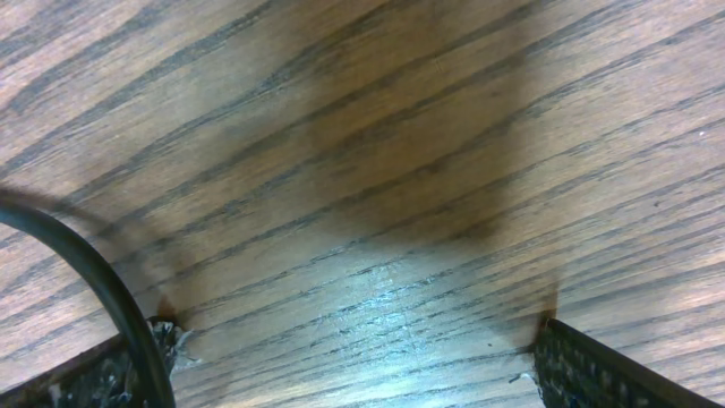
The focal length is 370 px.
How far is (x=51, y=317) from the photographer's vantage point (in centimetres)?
9.5

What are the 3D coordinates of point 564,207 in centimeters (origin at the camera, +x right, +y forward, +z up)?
(4.5, 7.9, -0.1)

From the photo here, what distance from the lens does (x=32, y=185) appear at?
0.262ft

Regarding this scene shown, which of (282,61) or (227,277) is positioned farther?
(227,277)

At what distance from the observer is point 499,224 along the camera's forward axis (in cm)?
8.2

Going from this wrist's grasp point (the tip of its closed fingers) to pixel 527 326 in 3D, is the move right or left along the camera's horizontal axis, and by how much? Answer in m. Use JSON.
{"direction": "right", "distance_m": 0.043}

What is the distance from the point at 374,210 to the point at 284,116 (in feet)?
0.09

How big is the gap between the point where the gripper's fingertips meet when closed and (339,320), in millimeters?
7

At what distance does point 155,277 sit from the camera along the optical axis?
0.293 feet

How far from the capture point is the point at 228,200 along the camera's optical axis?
0.08 m

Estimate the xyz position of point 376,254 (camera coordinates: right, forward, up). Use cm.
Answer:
(0.4, 8.5, -1.2)

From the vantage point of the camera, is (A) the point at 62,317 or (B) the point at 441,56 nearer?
(B) the point at 441,56

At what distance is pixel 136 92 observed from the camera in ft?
0.23

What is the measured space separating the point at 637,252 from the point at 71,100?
125 mm

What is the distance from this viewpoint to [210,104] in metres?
0.07

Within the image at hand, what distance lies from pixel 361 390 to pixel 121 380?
60 millimetres

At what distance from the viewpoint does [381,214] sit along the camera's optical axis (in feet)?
0.27

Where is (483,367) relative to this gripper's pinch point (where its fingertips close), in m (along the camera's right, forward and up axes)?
(0.034, 0.005, -0.010)

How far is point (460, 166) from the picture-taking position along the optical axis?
7.6 cm

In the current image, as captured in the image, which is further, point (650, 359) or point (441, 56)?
point (650, 359)

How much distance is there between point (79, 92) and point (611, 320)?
0.13m

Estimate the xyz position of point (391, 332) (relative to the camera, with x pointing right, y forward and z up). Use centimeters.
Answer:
(0.8, 9.5, -3.4)

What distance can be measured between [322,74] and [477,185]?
3.9cm
